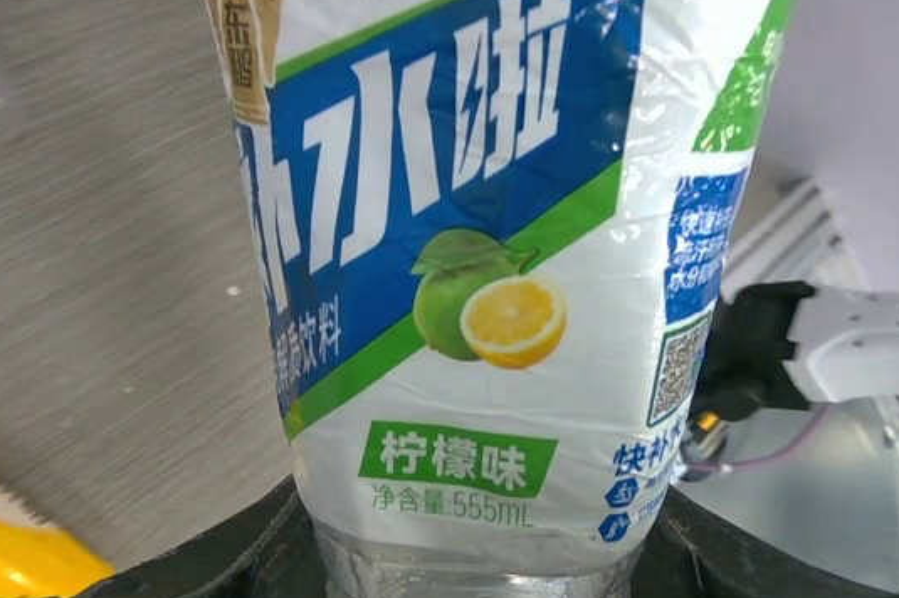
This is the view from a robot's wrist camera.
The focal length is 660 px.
If only the right half of the picture were kept, would the yellow bottle at pixel (15, 556) be cropped out? Yes
If a flashlight at the blue-white label at pixel (706, 199) were aimed straight at the yellow bottle at pixel (15, 556), which way across the photo would its beam point, left or right? Left
If the gripper traveled in a straight line from the camera to each object, which trip would be longer, the blue-white label at pixel (706, 199) or the yellow bottle at pixel (15, 556)? The yellow bottle
